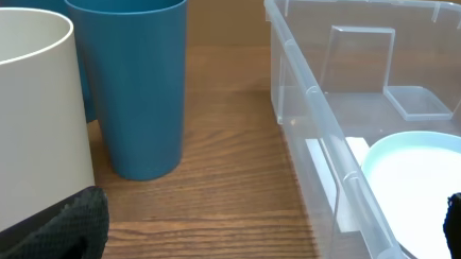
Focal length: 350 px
Query: If the arm reached for the image centre instead of the blue cup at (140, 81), which way would it need to shift to reach the blue cup, left or right?
[1] left
[2] right
Result: 1
Query: If grasping right here misses the blue cup, should the retry be further to the right or left in the camera view?
[1] right
[2] left
Result: 2
